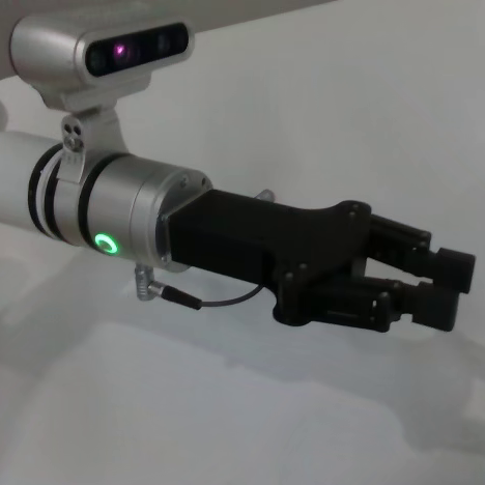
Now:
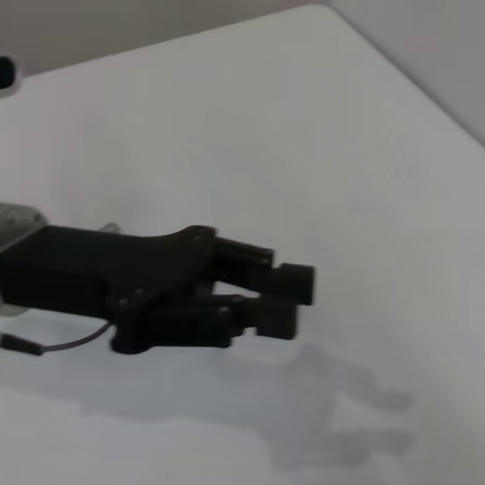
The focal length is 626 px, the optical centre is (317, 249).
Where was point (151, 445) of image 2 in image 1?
[288, 405]
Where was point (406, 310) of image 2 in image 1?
out of view
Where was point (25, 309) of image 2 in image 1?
[188, 267]
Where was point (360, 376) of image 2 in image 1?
out of view
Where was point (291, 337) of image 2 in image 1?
[450, 329]
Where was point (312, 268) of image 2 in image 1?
[473, 257]
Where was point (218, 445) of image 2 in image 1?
[351, 415]
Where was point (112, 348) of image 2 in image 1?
[273, 318]
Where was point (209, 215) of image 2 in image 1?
[348, 186]
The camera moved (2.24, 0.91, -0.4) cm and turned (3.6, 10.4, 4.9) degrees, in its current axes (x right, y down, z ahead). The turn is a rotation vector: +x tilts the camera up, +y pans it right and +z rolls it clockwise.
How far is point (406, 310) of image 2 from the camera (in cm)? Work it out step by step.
Match in image 1: out of view, so can't triangulate
Depth by eye: about 47.0 cm
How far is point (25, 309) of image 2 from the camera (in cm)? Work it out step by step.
Match in image 1: (188, 267)
Lens distortion: small
Without the rotation = (188, 267) rotated by (-3.6, -10.4, -4.9) degrees = (67, 325)
Parallax in x = 67 - 25 = 42 px
Pixels from centre = 67 - 317 = -250 px
Depth = (focal length * move right - pixels from centre * move ahead) / parallax = (626 * 2.24 - (-250) * (-0.4)) / 42 = (1402.24 - 100) / 42 = 1302.24 / 42 = 31.0 cm
